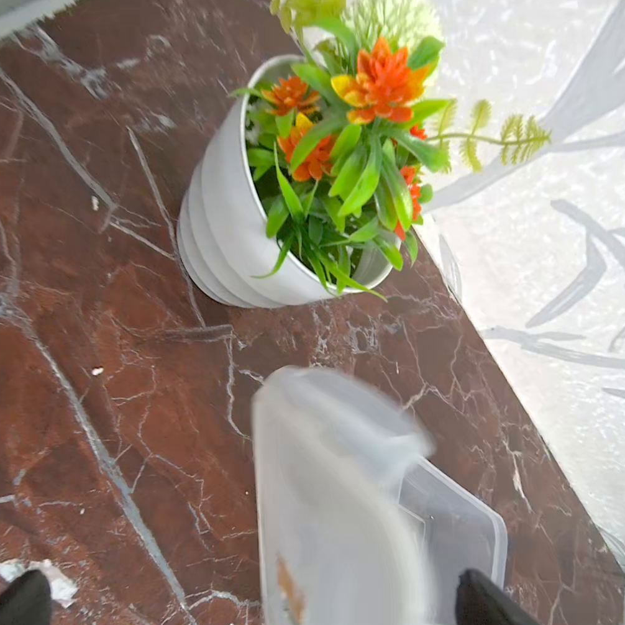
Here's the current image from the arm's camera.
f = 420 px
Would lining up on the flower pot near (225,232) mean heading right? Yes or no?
no
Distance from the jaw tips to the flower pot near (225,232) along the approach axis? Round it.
18cm or so.
